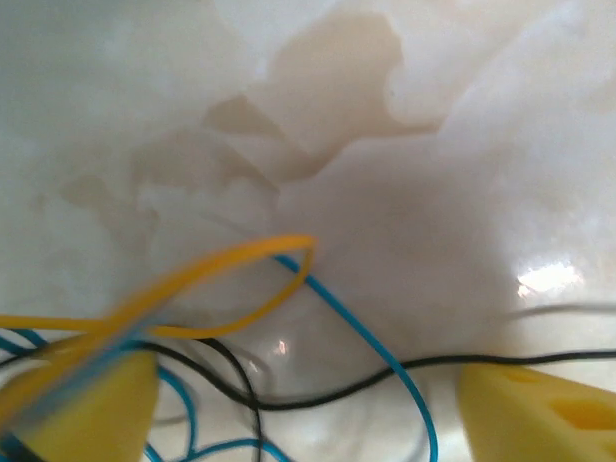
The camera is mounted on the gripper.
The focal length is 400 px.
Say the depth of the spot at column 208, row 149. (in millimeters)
80 millimeters
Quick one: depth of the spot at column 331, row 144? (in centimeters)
7.9 centimeters
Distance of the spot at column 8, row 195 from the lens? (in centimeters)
8.3 centimeters
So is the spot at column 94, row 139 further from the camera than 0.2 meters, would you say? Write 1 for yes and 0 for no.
0
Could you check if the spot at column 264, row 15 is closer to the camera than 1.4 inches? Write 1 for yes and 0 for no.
0
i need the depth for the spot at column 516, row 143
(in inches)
3.1 inches
